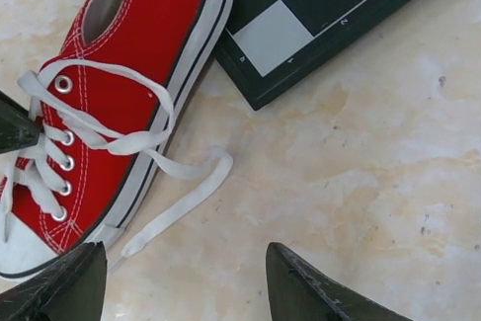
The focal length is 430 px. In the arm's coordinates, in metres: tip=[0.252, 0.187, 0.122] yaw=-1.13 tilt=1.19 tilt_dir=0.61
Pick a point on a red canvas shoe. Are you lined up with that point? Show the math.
Red canvas shoe: pixel (108, 91)
Going straight down, the gripper lands at: (258, 278)
Error right in the image ≈ -0.064 m
Error up in the image ≈ 0.097 m
Image right, in the arm's axes = (cos(yaw), sin(yaw)) = (cos(-1.13), sin(-1.13)) = (0.427, -0.904)
Image up, in the arm's axes = (-sin(yaw), cos(yaw)) = (0.904, 0.427)
Move = error right × image right + error up × image up = -0.064 × (0.427, -0.904) + 0.097 × (0.904, 0.427) = (0.060, 0.099) m
Target = tip + move = (0.252, 0.187) + (0.060, 0.099) = (0.312, 0.286) m
Length of the move = √(0.060² + 0.099²) = 0.116 m
Lined up (within 0.02 m)? 0.116 ≥ 0.02, so no
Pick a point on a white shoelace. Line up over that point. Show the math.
White shoelace: pixel (46, 184)
Going straight down, the gripper lands at: (258, 278)
Error right in the image ≈ -0.116 m
Error up in the image ≈ 0.056 m
Image right, in the arm's axes = (cos(yaw), sin(yaw)) = (cos(-1.13), sin(-1.13)) = (0.427, -0.904)
Image up, in the arm's axes = (-sin(yaw), cos(yaw)) = (0.904, 0.427)
Move = error right × image right + error up × image up = -0.116 × (0.427, -0.904) + 0.056 × (0.904, 0.427) = (0.001, 0.129) m
Target = tip + move = (0.252, 0.187) + (0.001, 0.129) = (0.253, 0.316) m
Length of the move = √(0.001² + 0.129²) = 0.129 m
Lined up already (within 0.02 m)? 0.129 ≥ 0.02, so no
